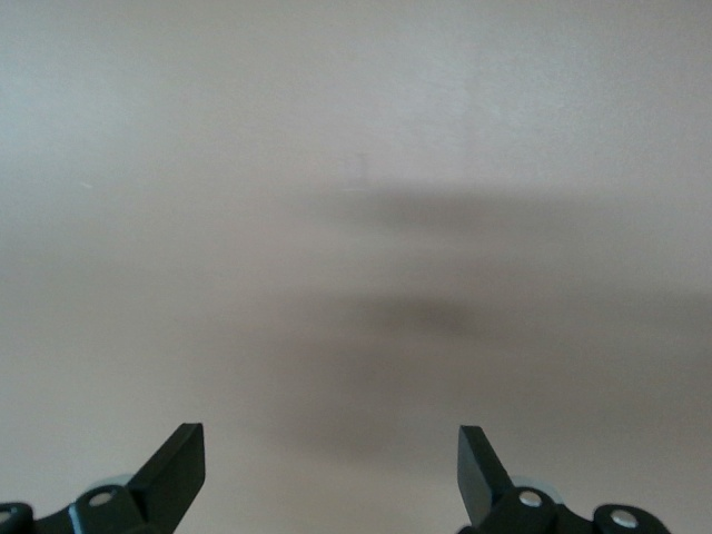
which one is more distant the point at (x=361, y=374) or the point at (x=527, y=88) The point at (x=361, y=374)
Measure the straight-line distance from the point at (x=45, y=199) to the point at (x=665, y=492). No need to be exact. 68 cm
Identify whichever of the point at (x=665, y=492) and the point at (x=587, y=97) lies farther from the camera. The point at (x=665, y=492)
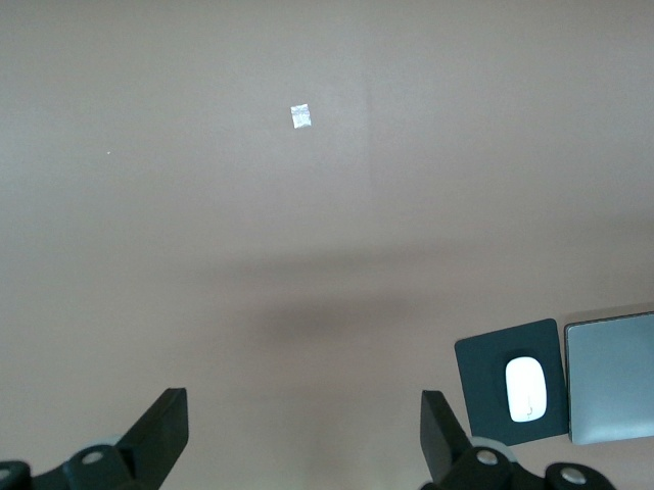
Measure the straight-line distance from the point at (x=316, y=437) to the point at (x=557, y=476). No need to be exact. 62 cm
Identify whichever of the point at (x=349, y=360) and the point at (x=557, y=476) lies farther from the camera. The point at (x=349, y=360)
